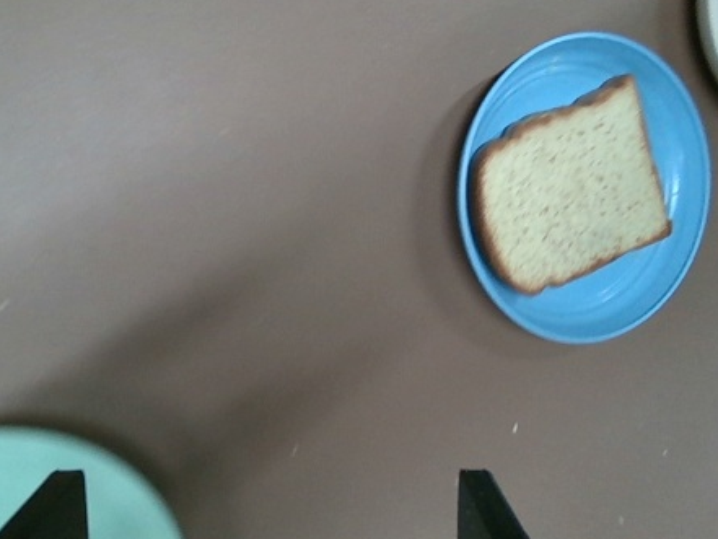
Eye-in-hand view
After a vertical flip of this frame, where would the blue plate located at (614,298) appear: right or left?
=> right
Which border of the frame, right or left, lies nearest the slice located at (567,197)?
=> right
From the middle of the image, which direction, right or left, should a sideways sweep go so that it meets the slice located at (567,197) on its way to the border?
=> right
